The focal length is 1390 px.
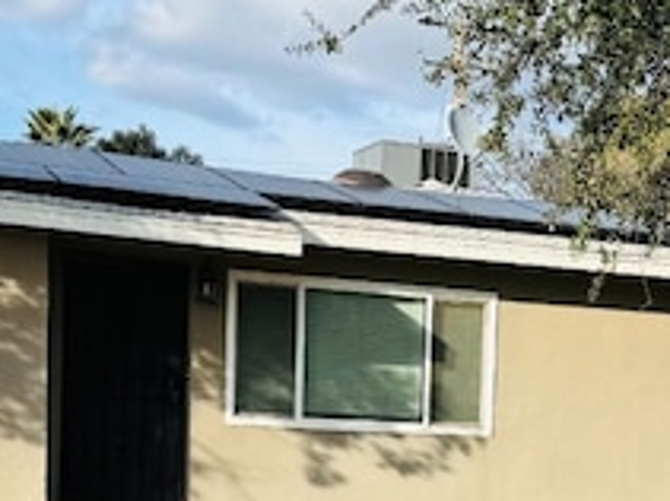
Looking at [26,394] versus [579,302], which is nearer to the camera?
[26,394]

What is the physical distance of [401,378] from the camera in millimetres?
12641

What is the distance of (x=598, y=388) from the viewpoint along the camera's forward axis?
13.3 meters

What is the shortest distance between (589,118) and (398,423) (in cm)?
676

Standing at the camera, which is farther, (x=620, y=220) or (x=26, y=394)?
(x=26, y=394)

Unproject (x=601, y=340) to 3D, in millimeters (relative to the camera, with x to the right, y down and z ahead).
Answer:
(2583, 875, 13349)

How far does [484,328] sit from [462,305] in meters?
0.31

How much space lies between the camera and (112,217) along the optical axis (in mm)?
10926

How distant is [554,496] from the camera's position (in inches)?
520

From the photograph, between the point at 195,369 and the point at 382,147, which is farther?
the point at 382,147

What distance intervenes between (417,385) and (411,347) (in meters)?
0.35

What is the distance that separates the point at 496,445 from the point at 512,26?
7274 millimetres

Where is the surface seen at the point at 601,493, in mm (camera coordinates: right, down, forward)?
(2585, 2350, 13373)

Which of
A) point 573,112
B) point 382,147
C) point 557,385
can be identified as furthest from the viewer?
point 382,147

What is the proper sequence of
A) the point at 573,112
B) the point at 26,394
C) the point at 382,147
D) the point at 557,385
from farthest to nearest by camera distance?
the point at 382,147 > the point at 557,385 > the point at 26,394 > the point at 573,112

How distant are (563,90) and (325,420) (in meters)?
6.56

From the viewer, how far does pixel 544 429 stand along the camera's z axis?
43.0 ft

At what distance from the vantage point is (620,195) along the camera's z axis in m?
7.01

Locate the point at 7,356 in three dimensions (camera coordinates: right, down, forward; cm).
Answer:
(-253, 82, 1087)

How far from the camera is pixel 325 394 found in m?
12.4

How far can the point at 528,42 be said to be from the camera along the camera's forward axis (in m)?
6.23

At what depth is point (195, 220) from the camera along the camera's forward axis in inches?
445

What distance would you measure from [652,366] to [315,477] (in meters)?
3.65
